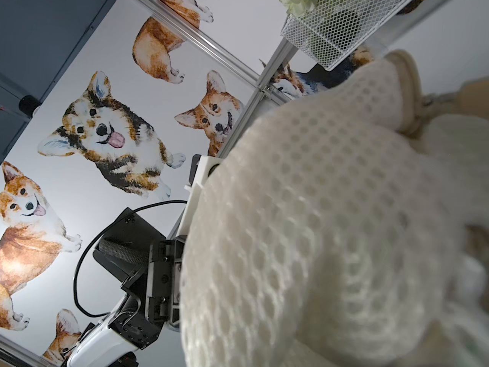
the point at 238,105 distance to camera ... 85.5 cm
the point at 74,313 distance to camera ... 71.5 cm
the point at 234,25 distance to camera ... 71.8 cm
